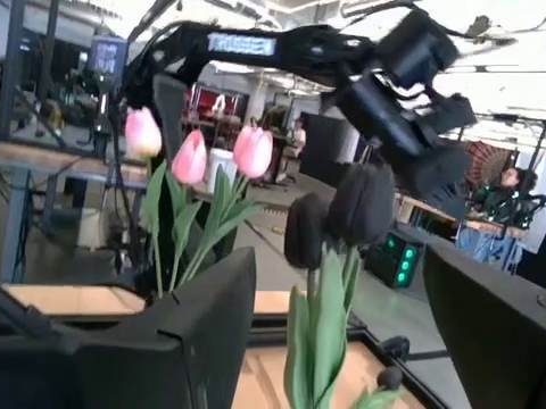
[INFO] the spot at 269,244 depth beyond the spot at 15,42: 82.7 in.
[INFO] line length the spot at 402,23 to the spot at 460,249: 128.9 in.
[INFO] the spot at 460,249 camera distance: 126.1 in.
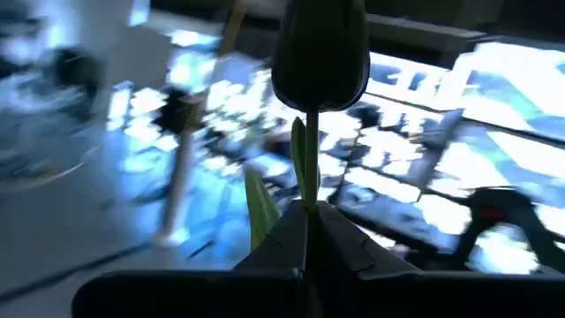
[INFO] the spot at 199,199 depth beyond the spot at 52,230: 44.6 in.
[INFO] line length the spot at 99,26 to the spot at 212,222: 121.0 in.
[INFO] the spot at 302,227 camera distance: 3.0 in.
